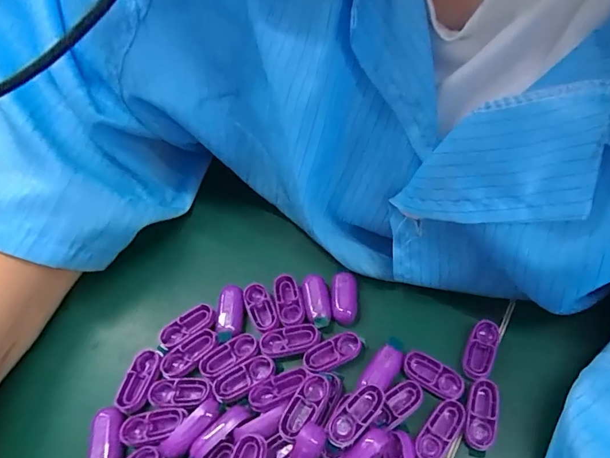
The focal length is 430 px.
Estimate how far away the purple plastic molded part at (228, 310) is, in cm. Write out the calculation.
Edge pixels: (232, 284), (230, 336)
True size ≈ 3.1 cm
Size in the image = sqrt((232 - 230)^2 + (336 - 284)^2) = 52 px
Distance = focal length * true size / size in the image = 430 * 3.1 / 52 = 25.6 cm
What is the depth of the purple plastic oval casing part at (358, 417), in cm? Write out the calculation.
Edge pixels: (378, 388), (329, 442)
True size ≈ 3.7 cm
Size in the image = sqrt((378 - 329)^2 + (442 - 388)^2) = 73 px
Distance = focal length * true size / size in the image = 430 * 3.7 / 73 = 21.8 cm
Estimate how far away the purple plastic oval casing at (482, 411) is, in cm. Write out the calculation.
Edge pixels: (485, 379), (479, 451)
True size ≈ 3.8 cm
Size in the image = sqrt((485 - 479)^2 + (451 - 379)^2) = 72 px
Distance = focal length * true size / size in the image = 430 * 3.8 / 72 = 22.7 cm
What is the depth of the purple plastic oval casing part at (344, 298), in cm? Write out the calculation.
Edge pixels: (343, 271), (345, 326)
True size ≈ 3.4 cm
Size in the image = sqrt((345 - 343)^2 + (326 - 271)^2) = 55 px
Distance = focal length * true size / size in the image = 430 * 3.4 / 55 = 26.6 cm
